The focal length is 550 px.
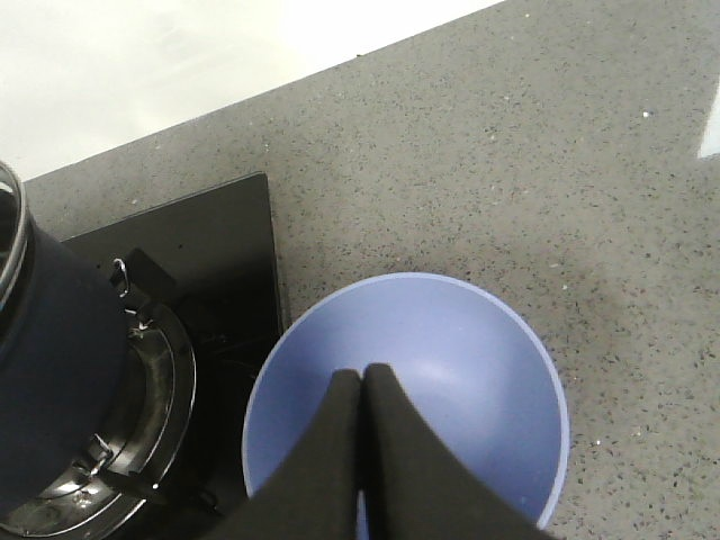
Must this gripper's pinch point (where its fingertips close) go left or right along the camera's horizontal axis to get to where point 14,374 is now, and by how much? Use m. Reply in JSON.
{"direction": "left", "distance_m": 0.155}

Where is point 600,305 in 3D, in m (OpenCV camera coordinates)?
(0.139, 0.028, 0.326)

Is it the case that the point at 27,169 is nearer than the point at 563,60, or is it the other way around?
the point at 563,60

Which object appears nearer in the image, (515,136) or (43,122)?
(515,136)

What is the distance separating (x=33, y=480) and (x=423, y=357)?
208 millimetres

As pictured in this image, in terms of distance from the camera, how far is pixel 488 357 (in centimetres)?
29.6

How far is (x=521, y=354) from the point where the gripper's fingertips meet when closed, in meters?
0.168

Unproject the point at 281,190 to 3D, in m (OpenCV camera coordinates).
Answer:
(-0.068, -0.056, 0.452)

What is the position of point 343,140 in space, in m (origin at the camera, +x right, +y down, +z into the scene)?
(-0.018, -0.100, 0.463)

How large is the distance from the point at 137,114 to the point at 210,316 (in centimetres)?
23.9

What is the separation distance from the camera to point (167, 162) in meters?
0.511

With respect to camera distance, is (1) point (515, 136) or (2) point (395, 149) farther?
(2) point (395, 149)

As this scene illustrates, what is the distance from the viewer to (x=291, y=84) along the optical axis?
0.518 metres

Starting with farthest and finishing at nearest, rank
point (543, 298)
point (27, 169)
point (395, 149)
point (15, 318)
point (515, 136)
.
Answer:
point (27, 169) > point (395, 149) > point (515, 136) > point (543, 298) > point (15, 318)

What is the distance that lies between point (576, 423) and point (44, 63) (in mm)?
484

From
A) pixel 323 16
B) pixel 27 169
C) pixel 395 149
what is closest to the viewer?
pixel 395 149

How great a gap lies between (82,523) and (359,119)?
350 millimetres

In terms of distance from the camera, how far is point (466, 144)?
422 millimetres

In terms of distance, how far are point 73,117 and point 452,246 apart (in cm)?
37.4

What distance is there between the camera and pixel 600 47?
1.427 feet

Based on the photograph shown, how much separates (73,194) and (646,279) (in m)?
0.490

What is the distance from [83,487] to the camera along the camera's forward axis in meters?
0.342

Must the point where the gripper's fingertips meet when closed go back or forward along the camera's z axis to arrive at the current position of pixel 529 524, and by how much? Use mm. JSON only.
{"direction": "back", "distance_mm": 54}

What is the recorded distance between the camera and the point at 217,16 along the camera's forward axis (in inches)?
18.27

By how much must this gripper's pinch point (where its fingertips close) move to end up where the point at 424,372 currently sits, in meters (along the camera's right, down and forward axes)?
(0.035, 0.035, 0.206)

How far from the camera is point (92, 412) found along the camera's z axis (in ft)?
0.940

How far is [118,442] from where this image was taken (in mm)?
337
